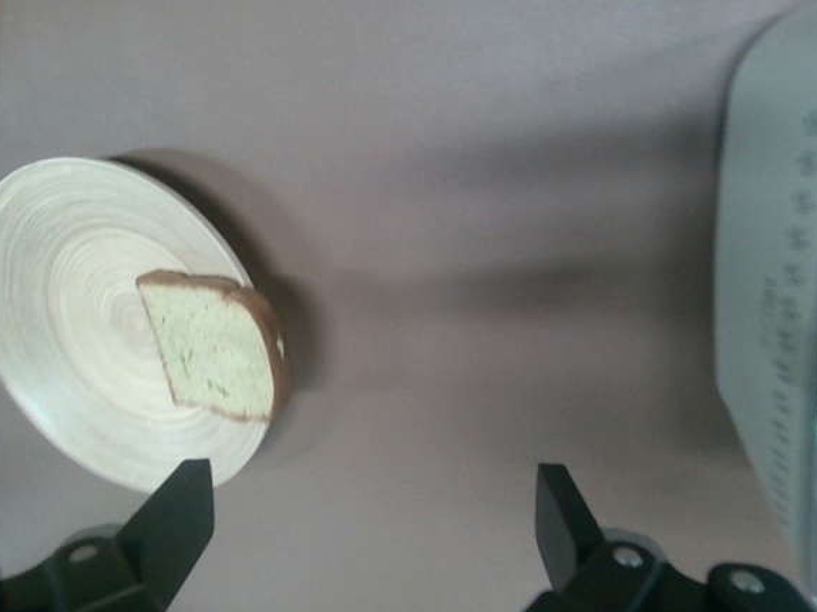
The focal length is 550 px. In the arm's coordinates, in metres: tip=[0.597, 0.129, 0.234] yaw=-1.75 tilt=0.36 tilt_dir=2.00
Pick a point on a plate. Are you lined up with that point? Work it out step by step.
Plate: pixel (66, 234)
Going straight down, the gripper lands at: (498, 257)
Error right in the picture ≈ -0.361 m
Error up in the picture ≈ 0.000 m
Picture right, in the arm's axes = (cos(yaw), sin(yaw)) = (cos(-1.75), sin(-1.75)) = (-0.178, -0.984)
Picture up, in the arm's axes = (-sin(yaw), cos(yaw)) = (0.984, -0.178)
Move = error right × picture right + error up × picture up = -0.361 × (-0.178, -0.984) + 0.000 × (0.984, -0.178) = (0.064, 0.355) m
Target = tip + move = (0.597, 0.129) + (0.064, 0.355) = (0.661, 0.484) m
Distance to move = √(0.064² + 0.355²) = 0.361 m
Lined up (within 0.02 m)? 0.361 ≥ 0.02, so no
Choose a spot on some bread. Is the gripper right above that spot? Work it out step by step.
Bread: pixel (215, 326)
Going straight down, the gripper lands at: (498, 257)
Error right in the picture ≈ -0.199 m
Error up in the picture ≈ -0.053 m
Picture right, in the arm's axes = (cos(yaw), sin(yaw)) = (cos(-1.75), sin(-1.75)) = (-0.178, -0.984)
Picture up, in the arm's axes = (-sin(yaw), cos(yaw)) = (0.984, -0.178)
Move = error right × picture right + error up × picture up = -0.199 × (-0.178, -0.984) + (-0.053) × (0.984, -0.178) = (-0.017, 0.205) m
Target = tip + move = (0.597, 0.129) + (-0.017, 0.205) = (0.580, 0.334) m
Distance to move = √((-0.017)² + 0.205²) = 0.206 m
Lined up (within 0.02 m)? 0.206 ≥ 0.02, so no
